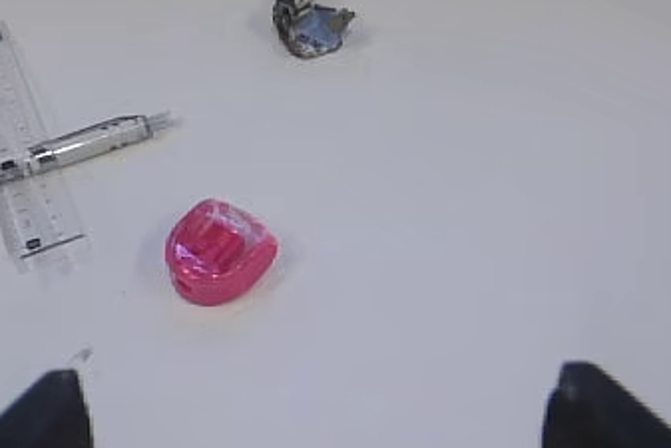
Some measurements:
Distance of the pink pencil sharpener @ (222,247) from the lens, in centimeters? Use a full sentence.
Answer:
From where the picture was taken, the pink pencil sharpener @ (222,247) is about 37.6 centimeters away.
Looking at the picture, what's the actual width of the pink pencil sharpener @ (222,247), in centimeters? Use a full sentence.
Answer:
The true width of the pink pencil sharpener @ (222,247) is 4.2 centimeters.
